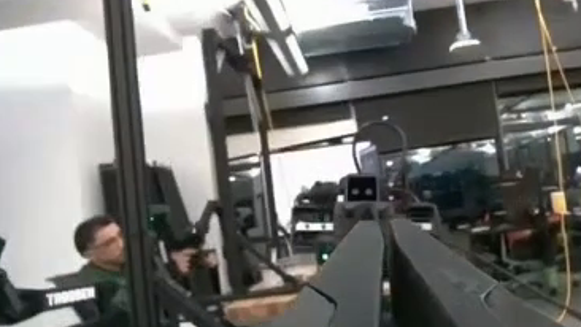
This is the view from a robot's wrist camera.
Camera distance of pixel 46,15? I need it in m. 4.526 meters
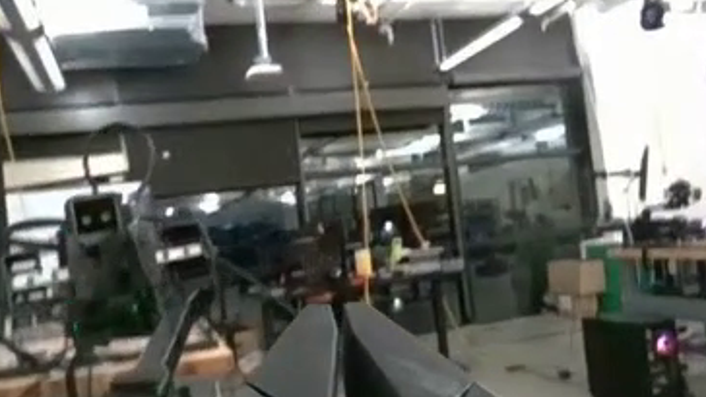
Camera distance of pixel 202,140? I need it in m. 5.418 meters
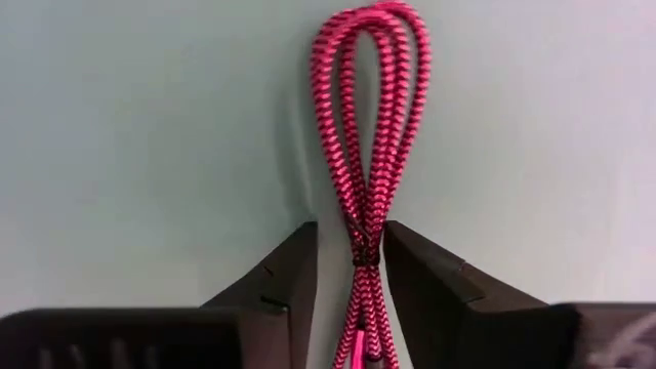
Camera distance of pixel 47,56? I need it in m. 0.087 meters
